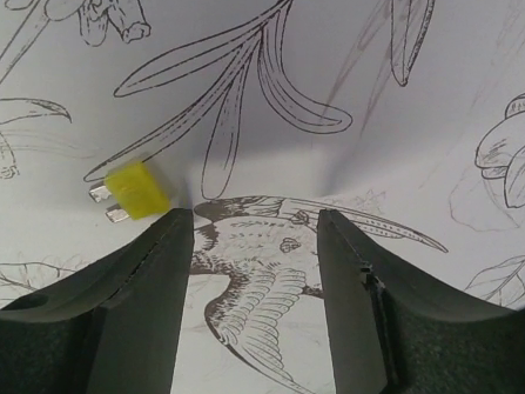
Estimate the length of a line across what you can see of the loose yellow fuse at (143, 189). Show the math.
Actual span ≈ 1.5 cm
Opposite edges: (120, 206), (157, 179)
Span in the image = sqrt((157 - 120)^2 + (206 - 179)^2) = 46 px
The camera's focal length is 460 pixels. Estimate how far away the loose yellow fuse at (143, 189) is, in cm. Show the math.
Distance = focal length * actual span / span in the image = 460 * 1.5 / 46 = 15.0 cm
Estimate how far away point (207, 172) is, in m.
0.14
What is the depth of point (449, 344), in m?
0.05
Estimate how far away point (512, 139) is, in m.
0.16
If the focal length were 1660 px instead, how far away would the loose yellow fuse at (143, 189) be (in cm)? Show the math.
Distance = focal length * actual span / span in the image = 1660 * 1.5 / 46 = 54.1 cm
